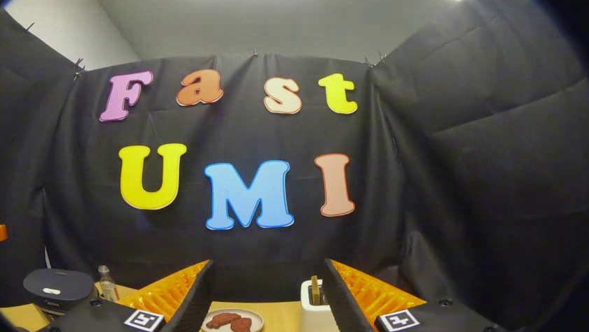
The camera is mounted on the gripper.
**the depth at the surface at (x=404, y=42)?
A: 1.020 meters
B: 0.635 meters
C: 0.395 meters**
A

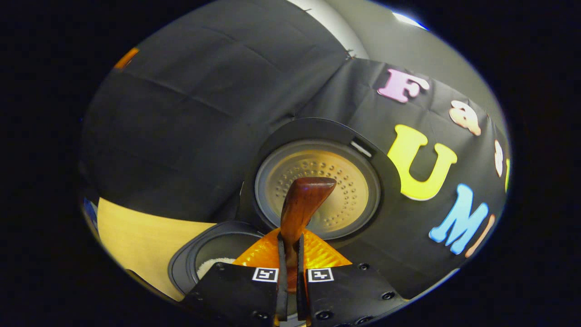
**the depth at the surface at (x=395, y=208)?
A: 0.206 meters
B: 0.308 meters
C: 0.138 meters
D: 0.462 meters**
D

